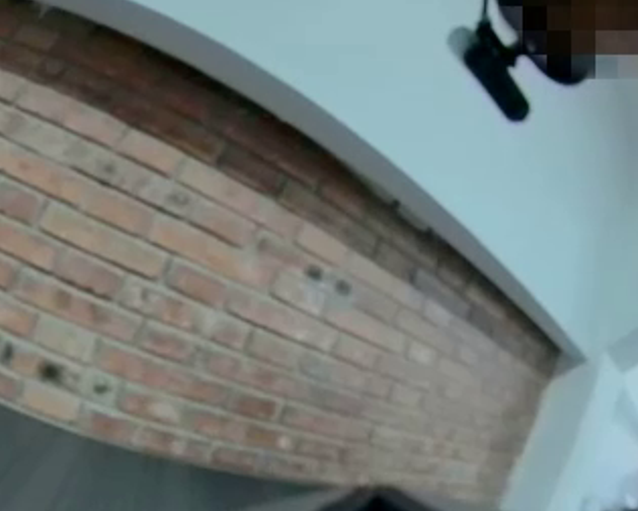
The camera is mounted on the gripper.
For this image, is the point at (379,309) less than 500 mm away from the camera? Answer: no
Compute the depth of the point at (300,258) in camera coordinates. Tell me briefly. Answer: Roughly 605 mm.
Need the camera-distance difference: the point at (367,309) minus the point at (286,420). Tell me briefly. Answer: Roughly 94 mm.
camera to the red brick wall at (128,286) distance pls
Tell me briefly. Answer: Estimated at 489 mm.
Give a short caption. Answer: Tilted view of a brick wall
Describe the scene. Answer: A tilted, slightly blurry view shows a large brick surface in reddish and tan tones running across the frame. A smooth, pale bluish-white surface fills the upper right, with a dark object and a pixelated patch in the top corner. A dark grey area lies at the bottom left.
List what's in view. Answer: brick wall, pale smooth surface, black object, dark grey area
